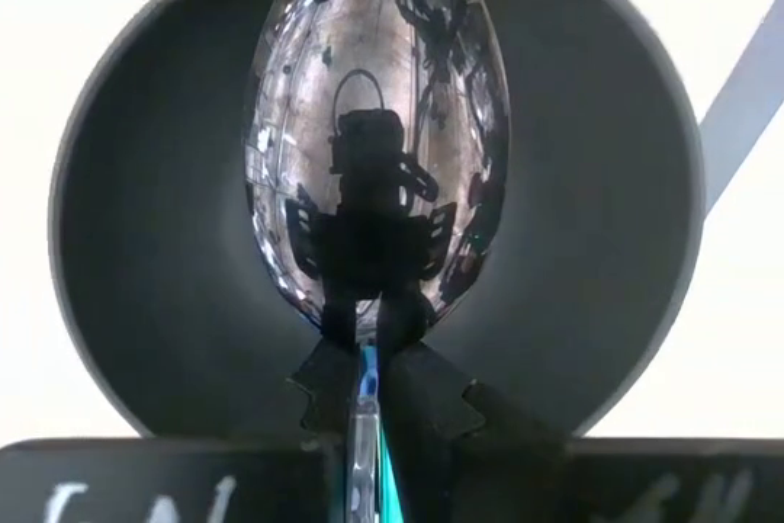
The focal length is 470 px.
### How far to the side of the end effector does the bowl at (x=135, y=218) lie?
To be in line with the bowl at (x=135, y=218), the fingertips should slide 6.0cm to the left.

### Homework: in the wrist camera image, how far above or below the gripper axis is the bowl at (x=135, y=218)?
Viewed through the wrist-mounted camera, the bowl at (x=135, y=218) is displaced vertically from the gripper's boresight by 2.5cm up.

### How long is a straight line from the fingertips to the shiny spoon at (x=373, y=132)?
The gap from the gripper tips to the shiny spoon at (x=373, y=132) is around 5.2cm.

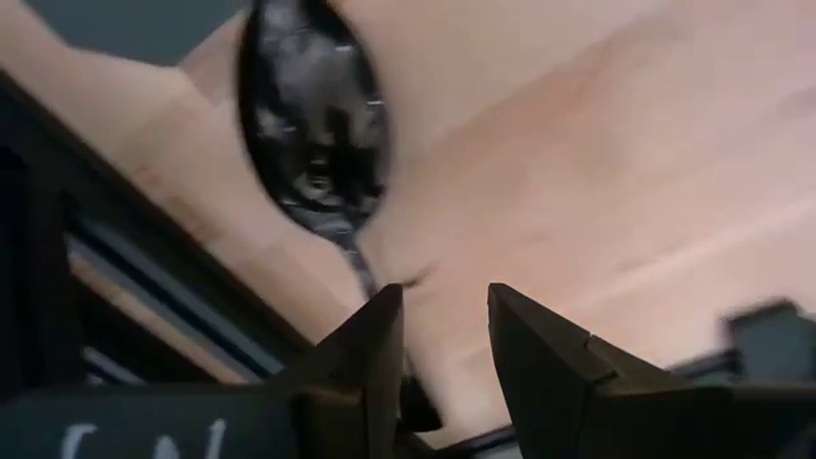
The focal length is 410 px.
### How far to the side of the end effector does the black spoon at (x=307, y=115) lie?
To be in line with the black spoon at (x=307, y=115), the fingertips should slide 4.2cm to the left.

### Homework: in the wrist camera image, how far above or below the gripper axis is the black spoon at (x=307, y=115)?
Viewed through the wrist-mounted camera, the black spoon at (x=307, y=115) is displaced vertically from the gripper's boresight by 4.6cm up.

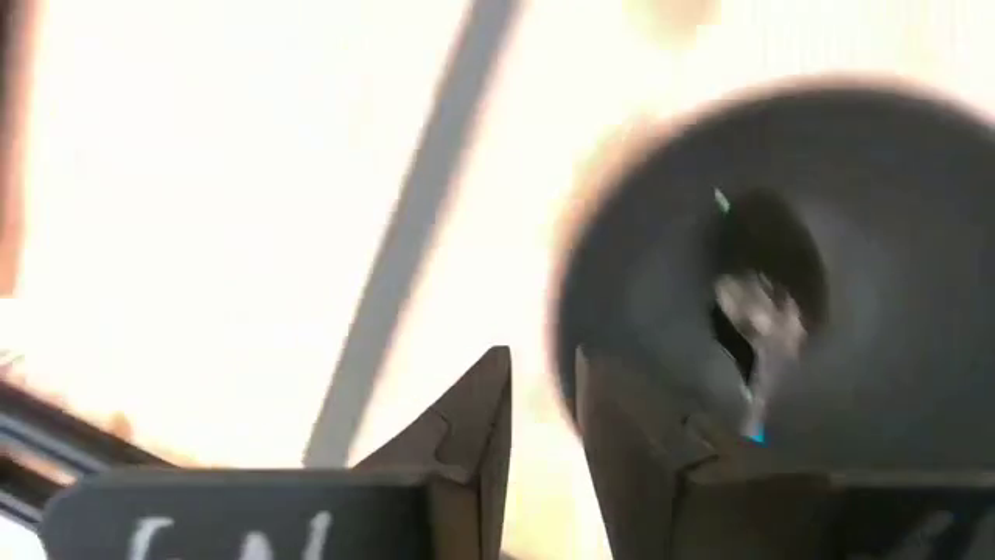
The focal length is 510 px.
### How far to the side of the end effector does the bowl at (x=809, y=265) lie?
To be in line with the bowl at (x=809, y=265), the fingertips should slide 10.6cm to the right.

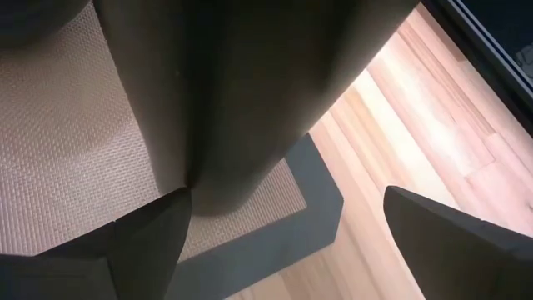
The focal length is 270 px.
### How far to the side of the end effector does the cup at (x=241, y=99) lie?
To be in line with the cup at (x=241, y=99), the fingertips should slide 1.5cm to the left.

